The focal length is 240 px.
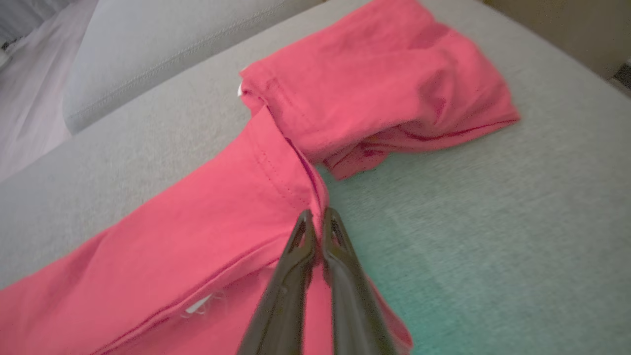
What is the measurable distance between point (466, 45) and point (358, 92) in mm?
90

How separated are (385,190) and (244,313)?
0.109 meters

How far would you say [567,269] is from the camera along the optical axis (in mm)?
119

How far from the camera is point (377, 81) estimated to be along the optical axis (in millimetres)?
141

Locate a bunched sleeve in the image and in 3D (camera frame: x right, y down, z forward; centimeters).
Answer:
(384,93), at (3.7, -5.5, 12.8)

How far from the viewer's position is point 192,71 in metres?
0.290

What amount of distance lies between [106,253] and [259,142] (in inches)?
5.00

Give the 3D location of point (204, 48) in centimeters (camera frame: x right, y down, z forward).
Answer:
(-18.6, -25.0, 40.1)

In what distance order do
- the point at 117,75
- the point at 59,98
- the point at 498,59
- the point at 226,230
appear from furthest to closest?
the point at 59,98 > the point at 117,75 > the point at 498,59 > the point at 226,230

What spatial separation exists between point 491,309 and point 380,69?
14.6 cm

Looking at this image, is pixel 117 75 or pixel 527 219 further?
pixel 117 75

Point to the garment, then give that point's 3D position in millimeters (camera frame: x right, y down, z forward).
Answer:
(236, 207), at (-46, 6, 142)

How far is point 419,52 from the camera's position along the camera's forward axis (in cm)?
15.3

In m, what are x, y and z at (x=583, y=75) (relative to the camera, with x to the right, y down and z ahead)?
(0.200, -0.091, 0.168)

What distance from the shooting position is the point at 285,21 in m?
0.297

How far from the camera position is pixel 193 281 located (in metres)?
0.129

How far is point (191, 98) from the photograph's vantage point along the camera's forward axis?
0.250 meters

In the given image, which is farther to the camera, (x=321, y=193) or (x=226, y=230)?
(x=226, y=230)

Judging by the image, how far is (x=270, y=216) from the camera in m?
0.134
